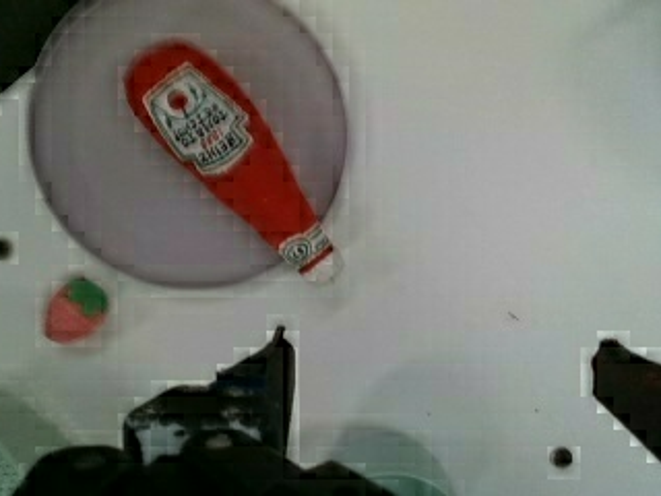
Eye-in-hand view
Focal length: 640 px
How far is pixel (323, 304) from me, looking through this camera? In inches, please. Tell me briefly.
Approximately 19.3 in.
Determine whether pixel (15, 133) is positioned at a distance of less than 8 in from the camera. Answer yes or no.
No.
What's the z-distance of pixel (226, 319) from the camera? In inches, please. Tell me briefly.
19.1 in.
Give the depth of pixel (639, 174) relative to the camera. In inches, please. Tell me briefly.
About 19.6 in from the camera.
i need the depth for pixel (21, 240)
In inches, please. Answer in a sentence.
That's 18.8 in.
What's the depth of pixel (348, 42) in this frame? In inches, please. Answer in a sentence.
Its depth is about 19.5 in.
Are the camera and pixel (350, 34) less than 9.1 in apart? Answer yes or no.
No.
